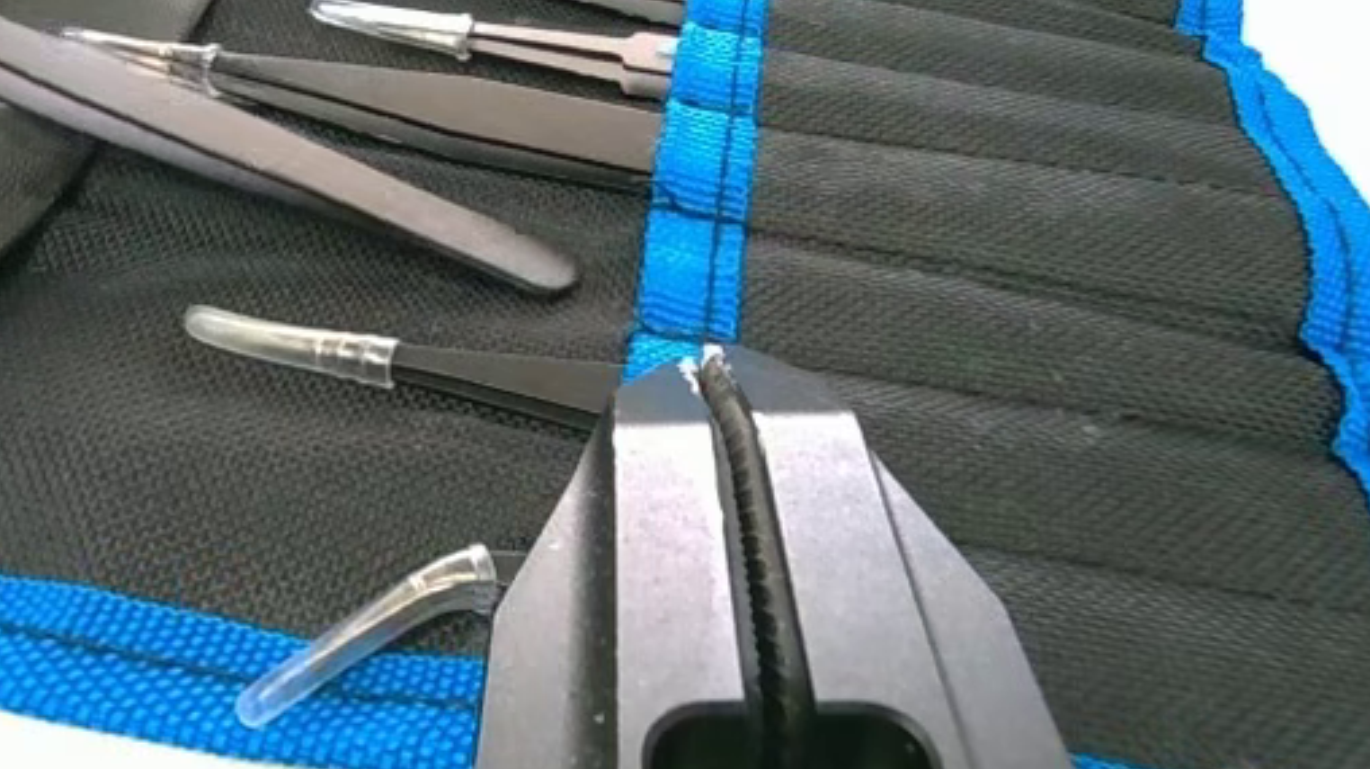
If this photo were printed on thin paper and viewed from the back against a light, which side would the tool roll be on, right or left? left
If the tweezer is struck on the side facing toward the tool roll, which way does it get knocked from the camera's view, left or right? left
